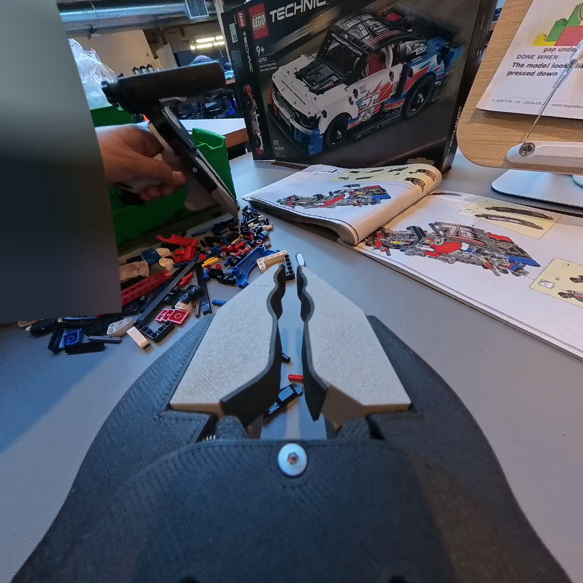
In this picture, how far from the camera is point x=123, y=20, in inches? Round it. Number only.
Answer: 195
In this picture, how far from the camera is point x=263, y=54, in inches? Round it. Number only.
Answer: 18
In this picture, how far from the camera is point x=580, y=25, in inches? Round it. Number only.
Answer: 9
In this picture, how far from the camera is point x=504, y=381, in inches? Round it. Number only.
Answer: 6
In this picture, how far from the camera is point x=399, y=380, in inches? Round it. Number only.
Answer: 3
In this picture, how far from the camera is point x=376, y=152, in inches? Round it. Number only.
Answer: 17
